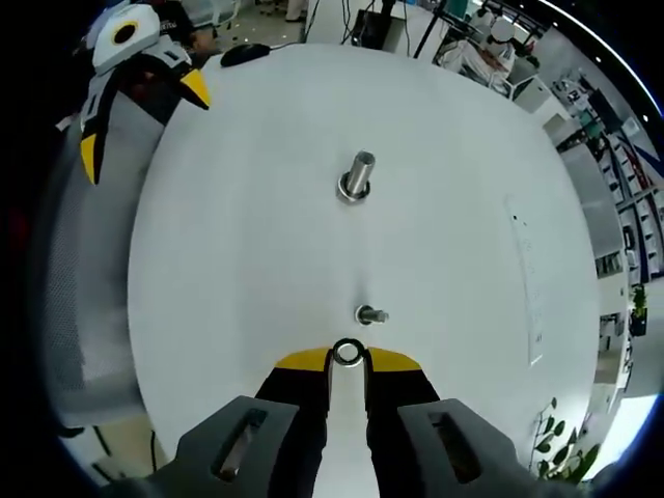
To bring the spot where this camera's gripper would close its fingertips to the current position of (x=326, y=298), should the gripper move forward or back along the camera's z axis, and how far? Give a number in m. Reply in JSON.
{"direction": "forward", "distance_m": 0.085}

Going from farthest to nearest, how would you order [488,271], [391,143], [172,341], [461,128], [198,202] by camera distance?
1. [461,128]
2. [391,143]
3. [488,271]
4. [198,202]
5. [172,341]

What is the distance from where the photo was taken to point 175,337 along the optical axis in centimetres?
17.4

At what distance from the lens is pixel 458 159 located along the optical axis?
29.2cm

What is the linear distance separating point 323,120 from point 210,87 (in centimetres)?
24.9

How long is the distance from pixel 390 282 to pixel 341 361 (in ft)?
0.401

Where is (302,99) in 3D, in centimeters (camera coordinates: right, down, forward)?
(-5.8, -23.9, 27.7)

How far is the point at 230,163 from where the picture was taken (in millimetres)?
232

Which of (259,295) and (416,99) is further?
(416,99)

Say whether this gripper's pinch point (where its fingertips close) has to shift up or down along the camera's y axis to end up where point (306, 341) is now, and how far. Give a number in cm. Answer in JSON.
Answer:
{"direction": "down", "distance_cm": 2.3}

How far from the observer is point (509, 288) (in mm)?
250

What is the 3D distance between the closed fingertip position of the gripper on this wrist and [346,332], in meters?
0.081

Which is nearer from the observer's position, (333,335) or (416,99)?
(333,335)

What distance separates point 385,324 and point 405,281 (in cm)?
5.0

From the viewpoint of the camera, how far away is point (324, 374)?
3.10 inches

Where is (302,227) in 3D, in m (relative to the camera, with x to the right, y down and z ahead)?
(-0.039, -0.027, 0.225)

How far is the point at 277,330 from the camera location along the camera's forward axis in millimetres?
196

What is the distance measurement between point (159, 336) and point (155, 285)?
2.28 inches

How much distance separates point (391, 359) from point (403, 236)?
172 millimetres

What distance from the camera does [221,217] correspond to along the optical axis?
0.214 metres

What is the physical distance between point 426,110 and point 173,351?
51.7cm

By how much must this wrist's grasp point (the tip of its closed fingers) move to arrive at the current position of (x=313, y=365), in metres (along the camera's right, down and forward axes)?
(-0.015, -0.014, -0.041)

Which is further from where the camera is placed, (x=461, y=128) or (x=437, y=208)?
(x=461, y=128)

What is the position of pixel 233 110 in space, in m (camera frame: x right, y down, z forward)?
(-0.161, -0.218, 0.255)

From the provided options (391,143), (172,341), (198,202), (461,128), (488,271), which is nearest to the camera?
(172,341)

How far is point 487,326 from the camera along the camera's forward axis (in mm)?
229

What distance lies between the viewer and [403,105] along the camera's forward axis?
30.7 cm
